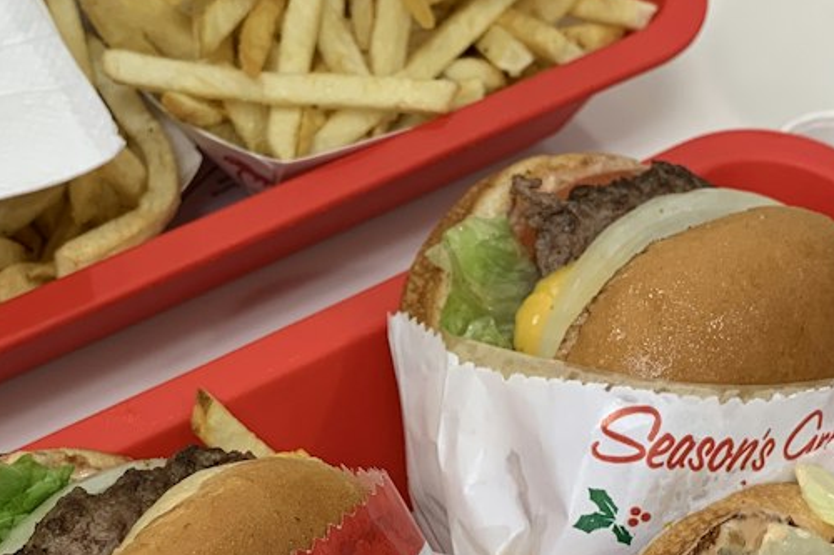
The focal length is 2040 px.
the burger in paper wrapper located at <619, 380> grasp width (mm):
102
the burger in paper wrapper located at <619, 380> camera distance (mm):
393
